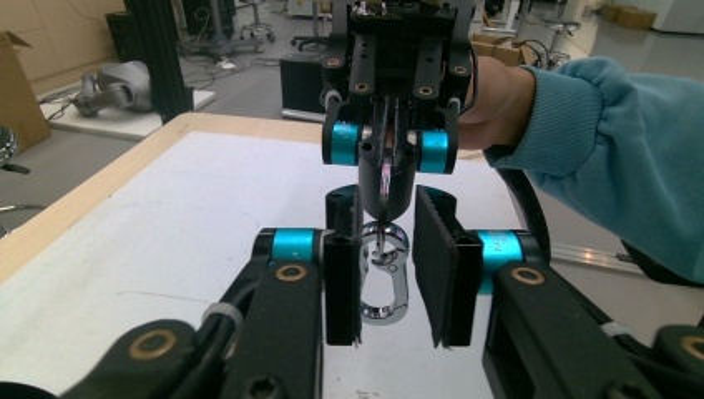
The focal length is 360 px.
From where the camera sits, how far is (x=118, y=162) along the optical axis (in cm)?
54.4

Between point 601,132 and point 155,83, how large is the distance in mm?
1399

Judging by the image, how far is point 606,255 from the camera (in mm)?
1304

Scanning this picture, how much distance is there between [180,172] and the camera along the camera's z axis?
0.492 metres

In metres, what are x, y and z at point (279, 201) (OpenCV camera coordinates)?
(-0.090, 0.003, 0.447)

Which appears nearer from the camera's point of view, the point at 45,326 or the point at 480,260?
the point at 480,260

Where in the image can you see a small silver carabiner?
(384, 281)

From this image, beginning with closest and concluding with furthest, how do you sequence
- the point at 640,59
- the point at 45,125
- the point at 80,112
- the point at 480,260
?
the point at 480,260 < the point at 45,125 < the point at 80,112 < the point at 640,59

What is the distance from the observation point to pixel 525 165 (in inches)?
9.96

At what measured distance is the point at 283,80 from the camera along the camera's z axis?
2089mm

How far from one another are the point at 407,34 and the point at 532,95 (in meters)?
0.120

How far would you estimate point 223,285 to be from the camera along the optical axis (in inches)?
13.34

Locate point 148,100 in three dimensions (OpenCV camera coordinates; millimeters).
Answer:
(-1162, -564, 2043)

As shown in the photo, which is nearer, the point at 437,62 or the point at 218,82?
the point at 437,62

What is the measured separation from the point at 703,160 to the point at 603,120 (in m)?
0.066

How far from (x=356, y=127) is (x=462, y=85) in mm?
54

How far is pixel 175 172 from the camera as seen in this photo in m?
0.492

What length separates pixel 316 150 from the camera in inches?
22.03
